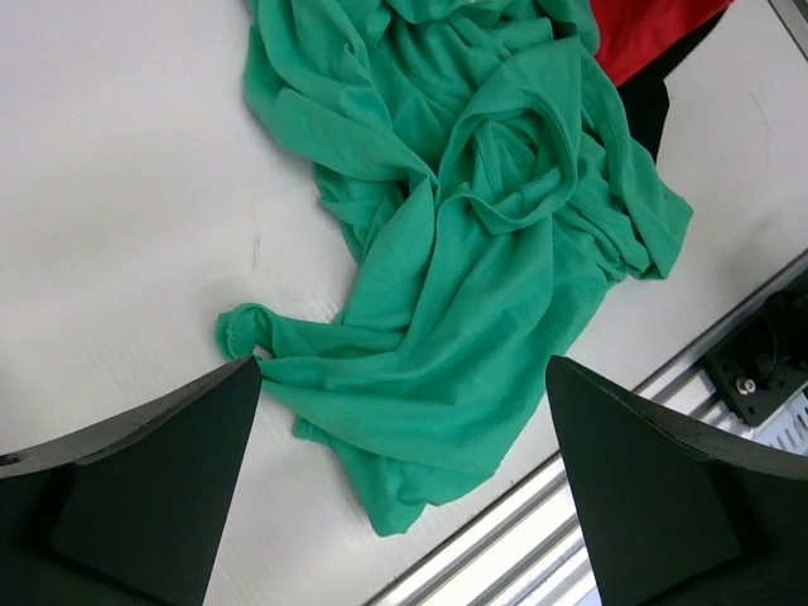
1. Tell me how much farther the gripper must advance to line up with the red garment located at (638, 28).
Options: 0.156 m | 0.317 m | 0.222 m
0.317 m
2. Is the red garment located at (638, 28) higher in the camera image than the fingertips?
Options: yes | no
yes
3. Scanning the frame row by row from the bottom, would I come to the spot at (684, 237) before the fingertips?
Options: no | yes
no
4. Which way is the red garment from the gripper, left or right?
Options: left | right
right
